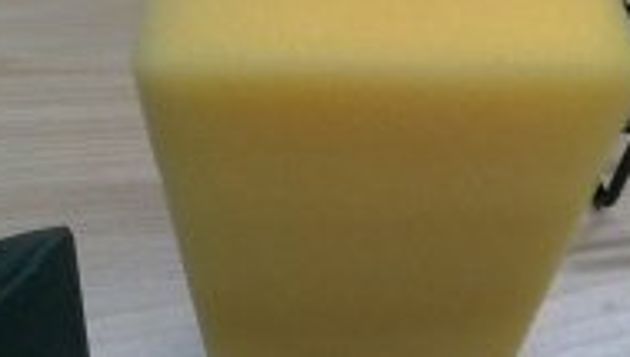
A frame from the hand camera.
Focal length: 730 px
Can you tell how far pixel x=498, y=228 is from the camera (inches)? No need to be exact. Spell it out.

Five inches

So how far away from us is pixel x=328, y=175 in this picture (inches)? No need to be exact. Spell it out.

Four inches

Tell me the distance from the viewpoint to pixel x=278, y=65. (in inches) No need to be exact. Spell it out.

Four inches

Identify the one closer to the camera: pixel x=498, y=105 or pixel x=55, y=105.

Pixel x=498, y=105

Work out how far pixel x=455, y=201 is from the camera's viewpoint. (in inches) No need to be exact. Spell it out.

Five inches

